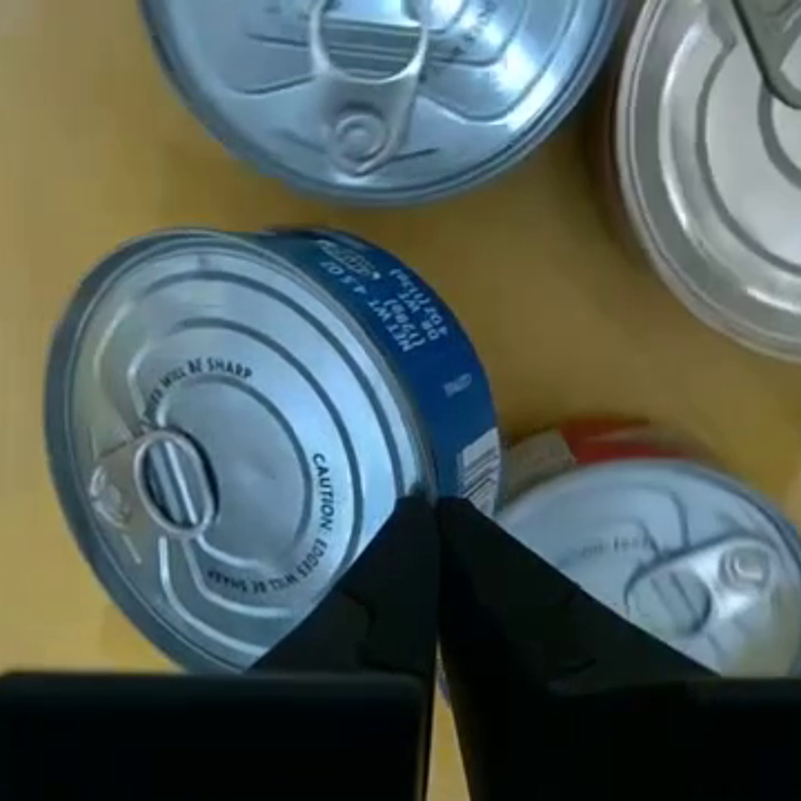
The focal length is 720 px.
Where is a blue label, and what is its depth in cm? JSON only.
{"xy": [388, 297], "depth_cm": 12.0}
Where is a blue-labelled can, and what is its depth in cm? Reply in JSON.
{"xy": [268, 401], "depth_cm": 11.7}
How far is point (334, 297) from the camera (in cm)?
11.0
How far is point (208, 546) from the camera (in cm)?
12.9
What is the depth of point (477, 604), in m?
0.075
